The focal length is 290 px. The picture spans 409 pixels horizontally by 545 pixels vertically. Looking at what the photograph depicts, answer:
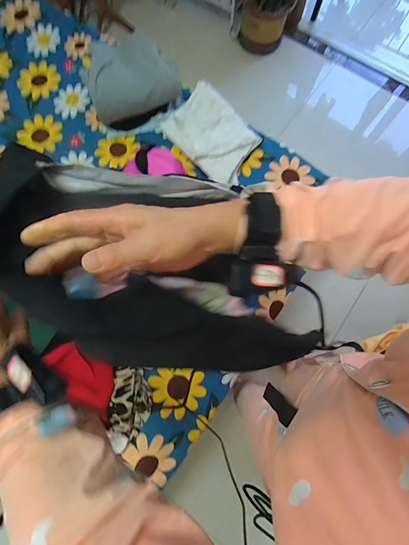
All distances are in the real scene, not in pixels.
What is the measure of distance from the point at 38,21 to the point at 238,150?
1.044 meters

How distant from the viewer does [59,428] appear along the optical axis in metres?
0.286

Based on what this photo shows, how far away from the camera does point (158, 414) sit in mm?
774

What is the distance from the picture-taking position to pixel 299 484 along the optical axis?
241mm

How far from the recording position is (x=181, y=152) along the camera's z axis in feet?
3.177

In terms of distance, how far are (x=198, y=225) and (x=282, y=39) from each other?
2444 millimetres

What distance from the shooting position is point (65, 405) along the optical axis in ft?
0.992

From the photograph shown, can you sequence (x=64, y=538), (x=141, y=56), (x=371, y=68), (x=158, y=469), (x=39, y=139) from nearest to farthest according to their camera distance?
(x=64, y=538) < (x=158, y=469) < (x=141, y=56) < (x=39, y=139) < (x=371, y=68)

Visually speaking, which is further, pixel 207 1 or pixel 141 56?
pixel 207 1

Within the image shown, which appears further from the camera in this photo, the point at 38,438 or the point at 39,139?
the point at 39,139

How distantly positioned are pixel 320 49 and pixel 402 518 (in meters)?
2.763

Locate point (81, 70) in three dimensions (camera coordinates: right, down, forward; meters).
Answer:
(-0.460, -0.755, 1.080)

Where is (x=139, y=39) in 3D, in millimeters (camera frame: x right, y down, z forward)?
(-199, -714, 889)

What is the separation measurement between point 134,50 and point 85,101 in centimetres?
27.4

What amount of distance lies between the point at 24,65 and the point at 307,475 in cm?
152.5

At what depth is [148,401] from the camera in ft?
2.490

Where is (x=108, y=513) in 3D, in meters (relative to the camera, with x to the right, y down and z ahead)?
(-0.080, 0.200, 0.241)

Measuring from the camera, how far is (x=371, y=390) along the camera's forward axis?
0.258m

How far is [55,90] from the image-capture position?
1072mm

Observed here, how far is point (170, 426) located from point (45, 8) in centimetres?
165.6

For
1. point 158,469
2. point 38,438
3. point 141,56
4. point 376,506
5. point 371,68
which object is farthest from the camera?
point 371,68

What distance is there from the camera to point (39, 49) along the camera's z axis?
3.741 feet

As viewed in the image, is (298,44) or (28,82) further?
(298,44)
